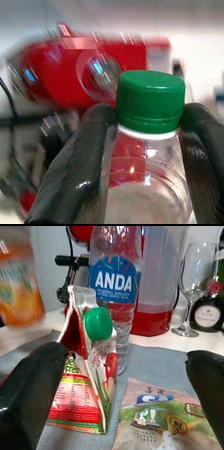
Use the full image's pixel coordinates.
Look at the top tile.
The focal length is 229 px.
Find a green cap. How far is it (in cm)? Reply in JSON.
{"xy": [150, 100], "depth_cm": 8.4}
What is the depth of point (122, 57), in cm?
33.8
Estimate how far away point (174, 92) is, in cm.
8.5
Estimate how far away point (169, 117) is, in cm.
8.7
